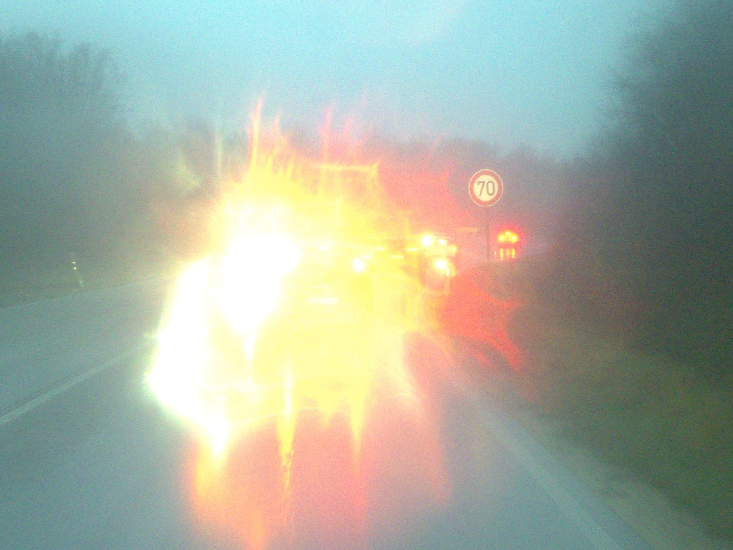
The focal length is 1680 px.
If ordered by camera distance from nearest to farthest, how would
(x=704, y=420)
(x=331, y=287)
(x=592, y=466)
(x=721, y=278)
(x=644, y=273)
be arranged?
(x=592, y=466) < (x=704, y=420) < (x=331, y=287) < (x=721, y=278) < (x=644, y=273)

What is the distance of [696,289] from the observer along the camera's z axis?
30319 mm

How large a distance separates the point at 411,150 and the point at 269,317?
9060 millimetres

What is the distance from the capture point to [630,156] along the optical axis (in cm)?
3381

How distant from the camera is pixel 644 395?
15.2 meters

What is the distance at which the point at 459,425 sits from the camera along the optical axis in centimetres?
3431

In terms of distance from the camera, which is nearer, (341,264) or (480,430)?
(341,264)

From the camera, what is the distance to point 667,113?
38.0 metres

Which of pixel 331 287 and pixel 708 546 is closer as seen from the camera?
pixel 708 546

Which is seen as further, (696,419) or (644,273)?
(644,273)

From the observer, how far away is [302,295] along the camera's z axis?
26.2 m

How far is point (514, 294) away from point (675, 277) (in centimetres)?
468

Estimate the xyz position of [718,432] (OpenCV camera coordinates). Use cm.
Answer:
(275, 122, 1324)

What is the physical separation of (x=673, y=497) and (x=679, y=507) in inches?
14.3

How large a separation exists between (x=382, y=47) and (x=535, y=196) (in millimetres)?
4309

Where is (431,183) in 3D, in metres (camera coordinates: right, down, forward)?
(1.34, -1.86, 34.41)

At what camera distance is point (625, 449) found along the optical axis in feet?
40.6

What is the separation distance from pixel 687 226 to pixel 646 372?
11.9m

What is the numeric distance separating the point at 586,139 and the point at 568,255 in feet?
7.74

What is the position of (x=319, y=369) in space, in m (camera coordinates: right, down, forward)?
(-0.72, 1.46, 26.12)

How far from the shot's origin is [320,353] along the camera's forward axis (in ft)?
85.9

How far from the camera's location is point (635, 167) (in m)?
33.8

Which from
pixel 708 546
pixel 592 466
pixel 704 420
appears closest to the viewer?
pixel 708 546
